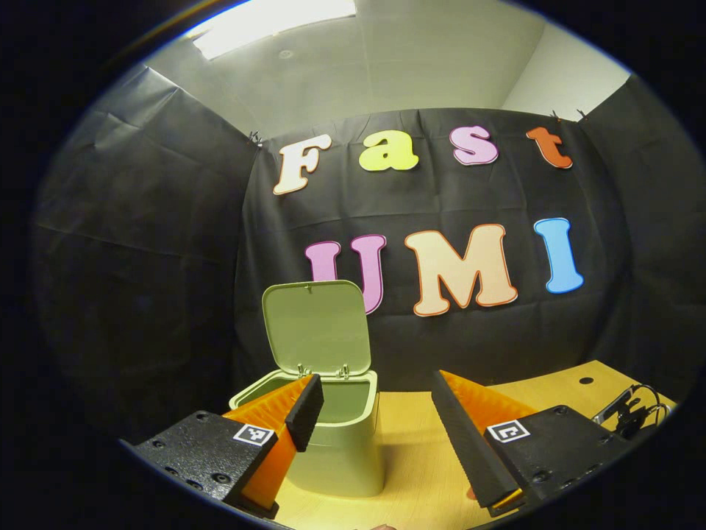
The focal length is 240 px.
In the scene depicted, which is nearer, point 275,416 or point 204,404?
point 275,416

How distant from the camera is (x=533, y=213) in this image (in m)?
0.612

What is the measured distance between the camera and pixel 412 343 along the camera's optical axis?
0.702 meters

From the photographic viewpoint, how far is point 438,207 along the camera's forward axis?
0.724 metres

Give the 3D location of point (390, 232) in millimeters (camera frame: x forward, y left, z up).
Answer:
(757, -123, 120)

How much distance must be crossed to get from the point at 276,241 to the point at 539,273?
3.182ft

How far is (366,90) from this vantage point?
1581mm

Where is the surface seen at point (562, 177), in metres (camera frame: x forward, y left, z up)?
(0.570, -0.787, 0.397)

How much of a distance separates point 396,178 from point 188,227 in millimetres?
746

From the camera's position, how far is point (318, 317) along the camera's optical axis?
39.1cm

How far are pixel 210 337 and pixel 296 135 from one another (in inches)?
41.34

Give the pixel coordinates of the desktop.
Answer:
(415,442)

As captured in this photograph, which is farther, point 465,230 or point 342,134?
point 342,134

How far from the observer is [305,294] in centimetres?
39.2

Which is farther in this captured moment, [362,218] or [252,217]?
[252,217]

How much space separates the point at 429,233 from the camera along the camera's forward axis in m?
0.718

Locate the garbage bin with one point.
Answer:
(342, 449)

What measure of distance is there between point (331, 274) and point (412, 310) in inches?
12.03

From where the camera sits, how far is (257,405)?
0.095m
